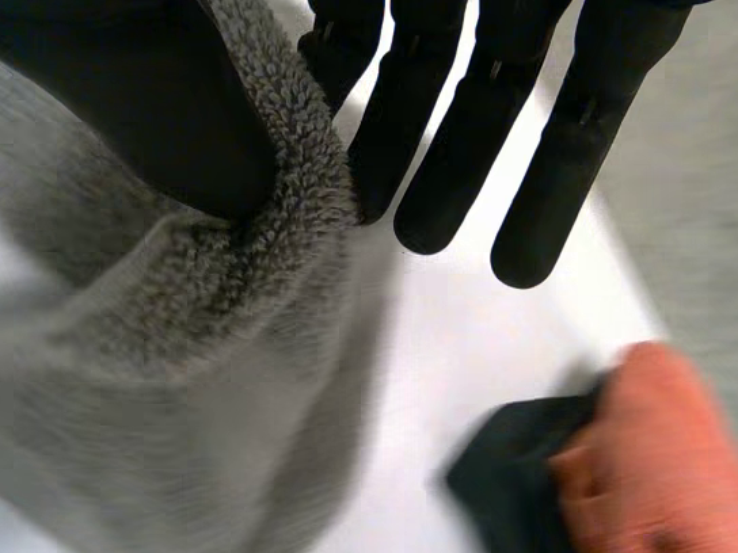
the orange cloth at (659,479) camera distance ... 10 in
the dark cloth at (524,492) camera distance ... 11 in
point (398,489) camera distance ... 11 in
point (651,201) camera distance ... 22 in
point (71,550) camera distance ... 7 in
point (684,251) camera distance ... 22 in
